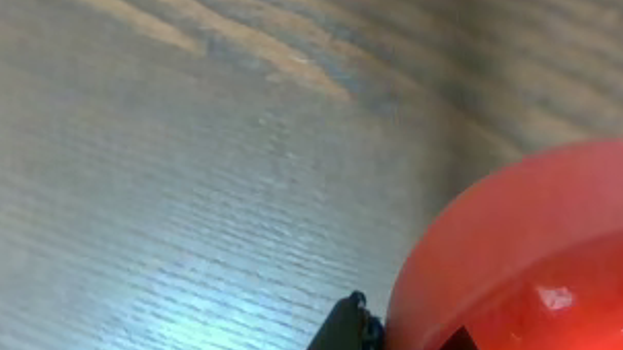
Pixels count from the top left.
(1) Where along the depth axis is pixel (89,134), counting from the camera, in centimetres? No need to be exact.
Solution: about 26 centimeters
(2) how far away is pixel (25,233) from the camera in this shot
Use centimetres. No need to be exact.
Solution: about 26 centimeters
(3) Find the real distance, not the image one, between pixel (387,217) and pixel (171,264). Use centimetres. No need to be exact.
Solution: about 8 centimeters
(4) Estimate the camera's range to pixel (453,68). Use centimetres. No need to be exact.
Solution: about 25 centimeters
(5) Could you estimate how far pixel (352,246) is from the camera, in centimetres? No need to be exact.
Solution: about 26 centimeters
